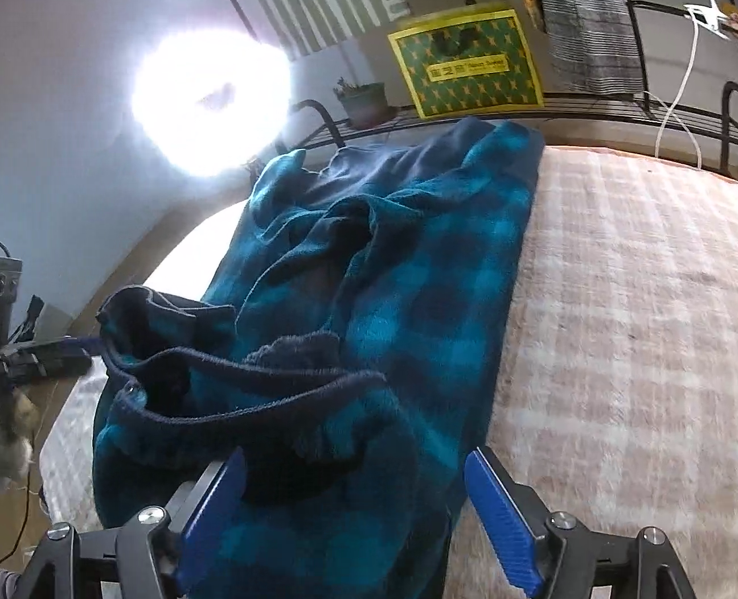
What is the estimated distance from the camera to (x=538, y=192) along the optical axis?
0.291 m

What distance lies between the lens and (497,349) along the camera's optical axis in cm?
17.5

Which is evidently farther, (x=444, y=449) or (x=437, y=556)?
(x=444, y=449)

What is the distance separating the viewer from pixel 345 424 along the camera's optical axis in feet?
0.467

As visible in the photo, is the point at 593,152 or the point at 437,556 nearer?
the point at 437,556

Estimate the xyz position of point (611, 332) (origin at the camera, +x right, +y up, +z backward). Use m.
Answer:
(0.140, -0.013, -0.167)

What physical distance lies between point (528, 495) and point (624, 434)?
0.300ft

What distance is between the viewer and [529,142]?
30.2 centimetres

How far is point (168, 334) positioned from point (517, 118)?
0.879 meters

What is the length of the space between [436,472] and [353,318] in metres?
0.114

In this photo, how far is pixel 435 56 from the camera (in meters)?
0.705

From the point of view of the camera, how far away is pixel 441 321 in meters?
0.194

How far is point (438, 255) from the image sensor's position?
9.08 inches

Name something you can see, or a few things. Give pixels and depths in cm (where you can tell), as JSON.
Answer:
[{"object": "blue plaid fleece garment", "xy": [408, 310], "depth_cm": 20.9}, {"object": "pale checked bed cover", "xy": [663, 356]}, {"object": "raised dark-trimmed hem", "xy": [237, 378], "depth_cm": 15.5}]

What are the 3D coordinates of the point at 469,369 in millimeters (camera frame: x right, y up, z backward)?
(50, -34, -168)

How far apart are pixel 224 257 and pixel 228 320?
0.378 feet

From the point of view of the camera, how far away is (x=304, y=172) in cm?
43.6

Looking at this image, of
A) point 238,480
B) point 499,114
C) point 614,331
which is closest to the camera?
point 238,480
